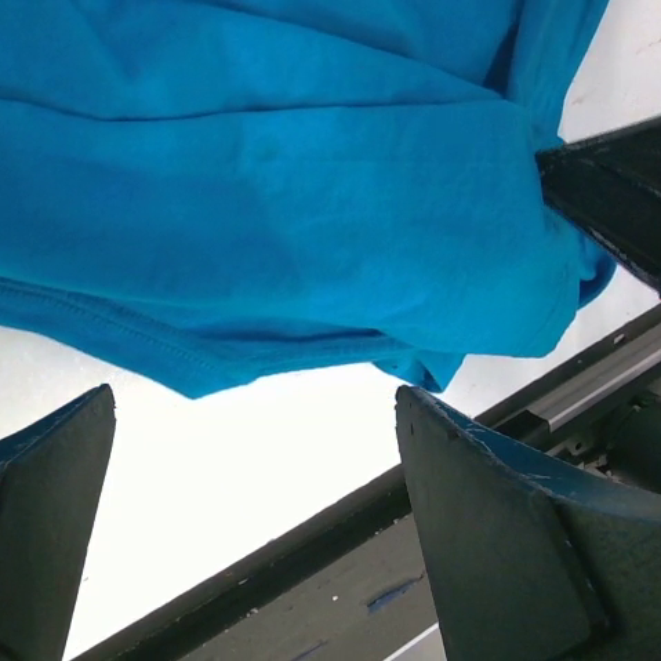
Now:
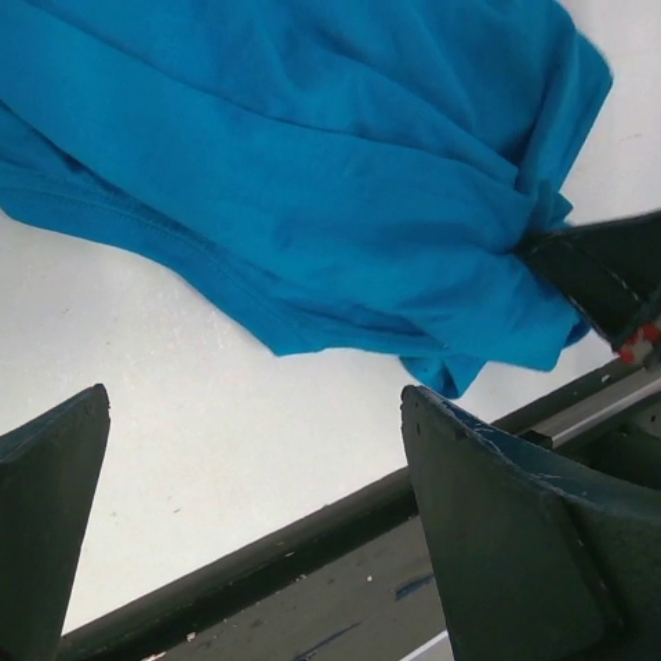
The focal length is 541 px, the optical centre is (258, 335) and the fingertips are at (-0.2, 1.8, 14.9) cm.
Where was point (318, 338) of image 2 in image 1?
[244, 370]
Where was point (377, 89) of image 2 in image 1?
[256, 40]
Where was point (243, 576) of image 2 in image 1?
[191, 610]
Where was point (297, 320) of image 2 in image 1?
[214, 353]
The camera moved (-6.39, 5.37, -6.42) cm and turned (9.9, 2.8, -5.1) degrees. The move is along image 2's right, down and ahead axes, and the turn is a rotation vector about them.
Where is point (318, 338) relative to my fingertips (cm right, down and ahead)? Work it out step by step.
In image 1: (244, 370)
Lens distortion: small
Corrected for the turn = (244, 370) rotated by (-9.9, -2.8, 5.1) degrees = (209, 463)
Disparity in y = 463 − 338 = 125 px
Pixels from centre = 463 − 335 = 128 px
Depth = (focal length × move down − pixels from centre × move ahead) / disparity = (541 × 5.37 − 128 × (-6.42)) / 125 = (2905.17 − (-821.76)) / 125 = 3726.93 / 125 = 29.8 cm
Right of the camera = (x − centre x) × depth / focal length = (318 − 258) × 29.8 / 541 = 3.3 cm
Down from the camera = (y − centre y) × depth / focal length = (338 − 335) × 29.8 / 541 = 0.2 cm
From the fingertips = (right, down, depth) − fingertips = (3.3, 0.2, 29.8) − (-0.2, 1.8, 14.9) = (3.5, -1.6, 14.9) cm
Is that point where the fingertips would close? no
